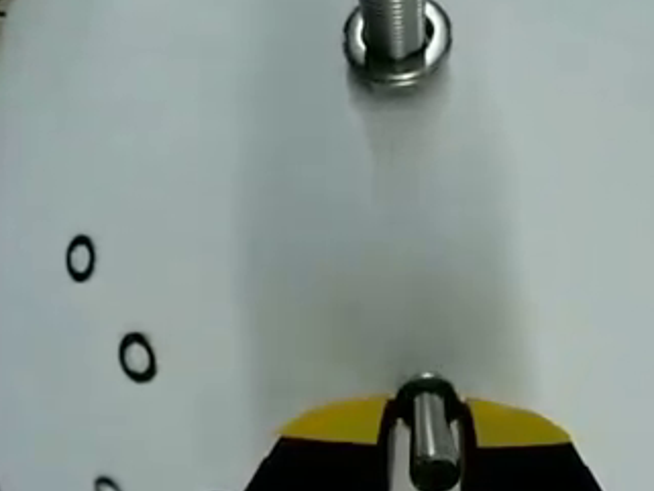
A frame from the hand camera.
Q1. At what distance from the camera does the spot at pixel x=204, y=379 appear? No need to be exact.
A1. 0.14 meters

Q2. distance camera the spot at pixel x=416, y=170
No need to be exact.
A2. 0.14 meters

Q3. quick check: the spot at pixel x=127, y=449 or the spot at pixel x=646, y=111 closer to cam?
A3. the spot at pixel x=646, y=111

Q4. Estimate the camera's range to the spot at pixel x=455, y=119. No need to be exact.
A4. 0.14 meters

